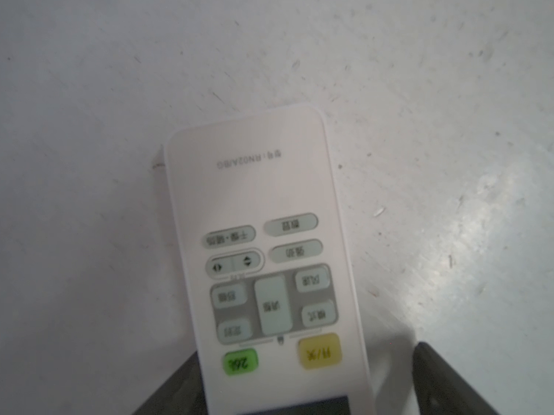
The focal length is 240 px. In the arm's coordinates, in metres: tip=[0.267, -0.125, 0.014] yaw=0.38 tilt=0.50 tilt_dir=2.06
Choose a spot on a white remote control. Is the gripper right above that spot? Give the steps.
White remote control: at (274, 308)
Where the gripper would land: (309, 358)
Error right in the picture ≈ -0.011 m
Error up in the picture ≈ 0.022 m
Picture right, in the arm's axes = (cos(yaw), sin(yaw)) = (cos(0.38), sin(0.38)) = (0.929, 0.371)
Picture up, in the arm's axes = (-sin(yaw), cos(yaw)) = (-0.371, 0.929)
Move = error right × picture right + error up × picture up = -0.011 × (0.929, 0.371) + 0.022 × (-0.371, 0.929) = (-0.018, 0.016) m
Goal = tip + move = (0.267, -0.125) + (-0.018, 0.016) = (0.249, -0.109) m
Distance to move = √((-0.018)² + 0.016²) = 0.024 m
Lined up (within 0.02 m)? 0.024 ≥ 0.02, so no
